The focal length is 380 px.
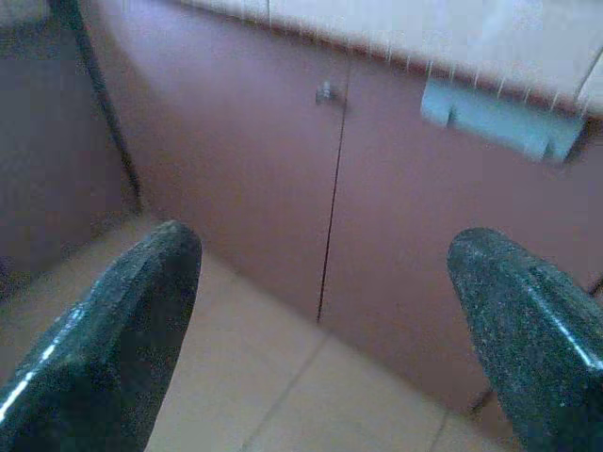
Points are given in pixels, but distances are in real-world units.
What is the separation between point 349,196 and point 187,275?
478 millimetres

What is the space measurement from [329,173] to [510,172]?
243 millimetres

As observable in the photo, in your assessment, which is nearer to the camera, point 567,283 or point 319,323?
point 567,283

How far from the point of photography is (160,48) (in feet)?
2.072

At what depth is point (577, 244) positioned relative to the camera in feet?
1.250

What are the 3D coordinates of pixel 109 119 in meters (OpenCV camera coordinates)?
(-0.463, -0.250, 0.922)

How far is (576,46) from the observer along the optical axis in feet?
0.821

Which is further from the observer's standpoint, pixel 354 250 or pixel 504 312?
pixel 354 250

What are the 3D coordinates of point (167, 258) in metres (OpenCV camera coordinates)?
(-0.028, 0.008, 0.079)

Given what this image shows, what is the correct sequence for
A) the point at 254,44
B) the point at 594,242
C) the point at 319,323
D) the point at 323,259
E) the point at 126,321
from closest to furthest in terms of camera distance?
the point at 126,321 < the point at 594,242 < the point at 254,44 < the point at 323,259 < the point at 319,323

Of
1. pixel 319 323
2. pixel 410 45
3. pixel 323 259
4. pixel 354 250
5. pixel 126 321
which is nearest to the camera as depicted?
pixel 126 321

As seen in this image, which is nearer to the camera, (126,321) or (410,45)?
(126,321)

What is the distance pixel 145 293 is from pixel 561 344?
7.1cm

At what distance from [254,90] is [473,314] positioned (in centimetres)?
51.6

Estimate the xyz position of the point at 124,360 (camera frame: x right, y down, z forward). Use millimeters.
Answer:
(-29, 23, 62)

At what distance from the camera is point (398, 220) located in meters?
0.520

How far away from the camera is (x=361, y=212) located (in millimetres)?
558

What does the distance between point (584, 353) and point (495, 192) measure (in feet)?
1.281

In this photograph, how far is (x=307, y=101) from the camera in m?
0.497

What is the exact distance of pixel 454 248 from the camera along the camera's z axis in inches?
3.80

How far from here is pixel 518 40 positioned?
0.268m

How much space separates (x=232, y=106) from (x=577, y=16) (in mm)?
463

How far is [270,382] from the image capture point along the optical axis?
80.0cm
